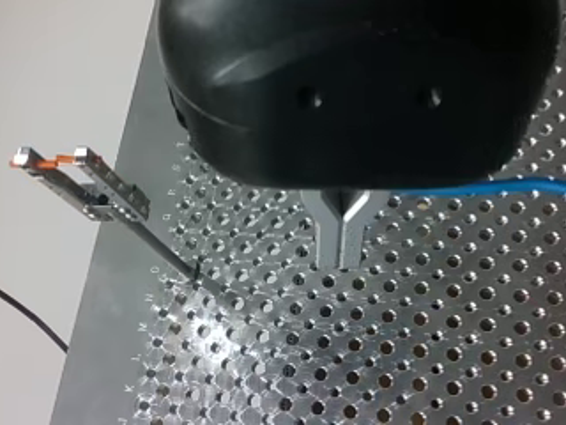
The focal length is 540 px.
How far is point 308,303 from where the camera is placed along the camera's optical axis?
0.35m

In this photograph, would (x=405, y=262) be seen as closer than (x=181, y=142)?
Yes

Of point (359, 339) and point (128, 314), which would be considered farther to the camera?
point (128, 314)

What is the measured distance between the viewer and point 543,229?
34.4cm

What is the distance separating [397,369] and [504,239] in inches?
4.33

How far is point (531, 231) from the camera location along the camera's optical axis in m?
0.34

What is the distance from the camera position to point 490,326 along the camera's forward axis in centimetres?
33.0

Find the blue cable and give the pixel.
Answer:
(538, 185)

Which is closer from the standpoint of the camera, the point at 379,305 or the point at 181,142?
the point at 379,305

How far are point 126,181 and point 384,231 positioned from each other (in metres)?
0.20

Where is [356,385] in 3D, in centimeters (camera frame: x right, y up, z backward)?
(4.5, -10.7, -32.8)

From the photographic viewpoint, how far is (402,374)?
0.33 m

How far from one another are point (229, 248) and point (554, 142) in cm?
23.6

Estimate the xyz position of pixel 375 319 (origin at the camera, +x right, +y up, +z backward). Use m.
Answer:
(0.060, -0.069, -0.341)

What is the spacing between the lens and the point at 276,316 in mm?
351

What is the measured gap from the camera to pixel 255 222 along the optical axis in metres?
0.38

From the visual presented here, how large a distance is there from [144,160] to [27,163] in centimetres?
18.9

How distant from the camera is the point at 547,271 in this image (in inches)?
13.16
